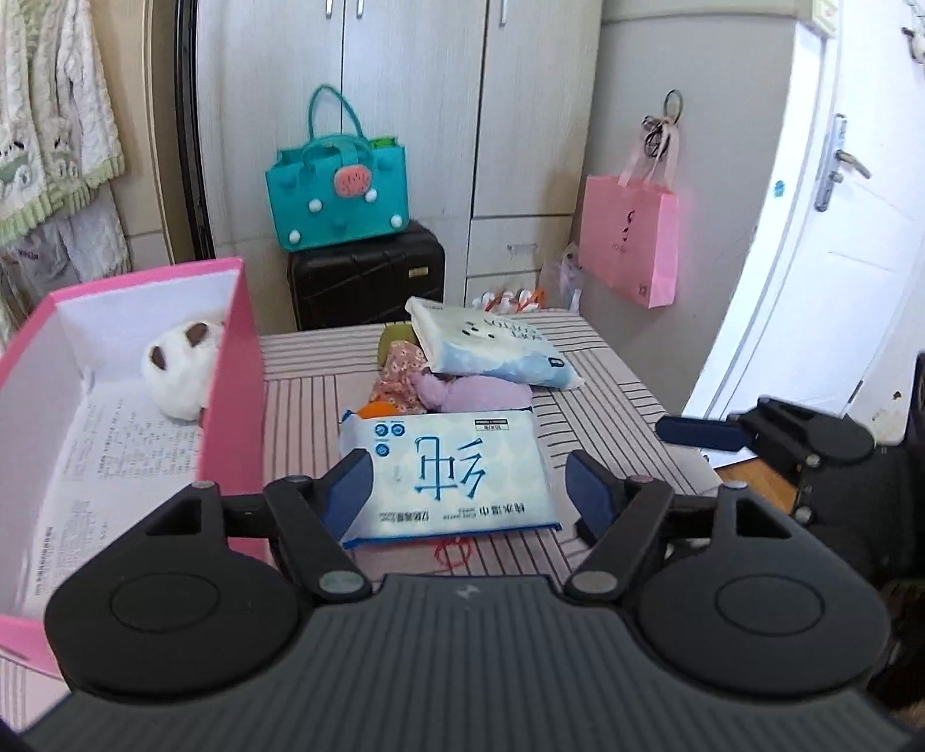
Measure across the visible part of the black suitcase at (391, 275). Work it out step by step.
True span ~ 35.4 cm
Edge pixels: (292, 301), (445, 261)
Span in the image = sqrt((445 - 292)**2 + (301 - 261)**2) = 158 px
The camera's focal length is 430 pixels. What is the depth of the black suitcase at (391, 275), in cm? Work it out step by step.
Distance from the camera = focal length * true span / span in the image = 430 * 35.4 / 158 = 96.3 cm
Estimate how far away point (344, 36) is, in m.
0.754
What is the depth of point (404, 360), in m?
0.312
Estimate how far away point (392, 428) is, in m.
0.249
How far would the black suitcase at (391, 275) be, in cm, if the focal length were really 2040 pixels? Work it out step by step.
Distance from the camera = focal length * true span / span in the image = 2040 * 35.4 / 158 = 457.1 cm
